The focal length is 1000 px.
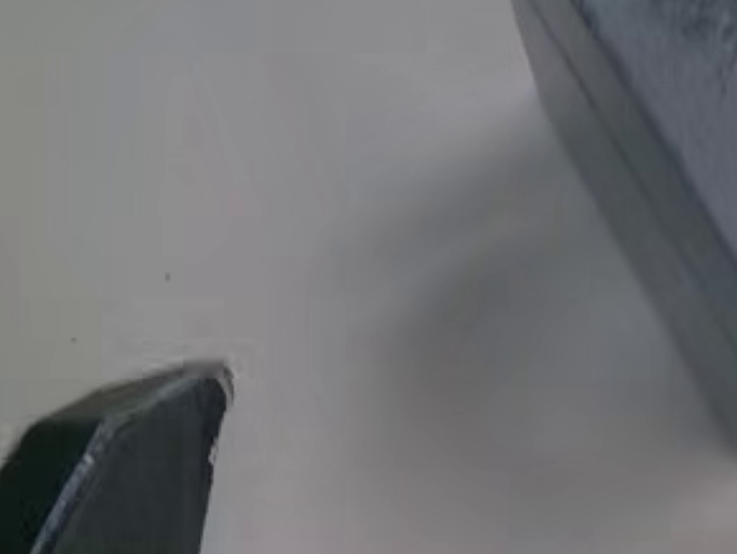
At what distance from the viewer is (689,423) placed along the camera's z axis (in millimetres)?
143

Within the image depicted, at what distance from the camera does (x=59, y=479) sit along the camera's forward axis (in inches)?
2.77

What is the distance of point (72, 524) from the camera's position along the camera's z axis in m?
0.068

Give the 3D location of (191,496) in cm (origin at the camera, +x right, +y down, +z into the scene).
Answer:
(-1.6, 2.0, 9.3)

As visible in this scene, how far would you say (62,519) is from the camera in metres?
0.067

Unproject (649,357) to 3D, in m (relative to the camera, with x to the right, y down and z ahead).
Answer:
(0.044, 0.012, 0.151)

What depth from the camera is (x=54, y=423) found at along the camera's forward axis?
7.9cm

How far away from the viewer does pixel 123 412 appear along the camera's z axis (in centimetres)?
8.0

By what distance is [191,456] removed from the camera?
0.093m

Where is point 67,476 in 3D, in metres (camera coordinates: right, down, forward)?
(-0.020, 0.014, 0.071)

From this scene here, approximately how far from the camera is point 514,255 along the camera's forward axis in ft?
0.547

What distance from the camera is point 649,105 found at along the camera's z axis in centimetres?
9.6
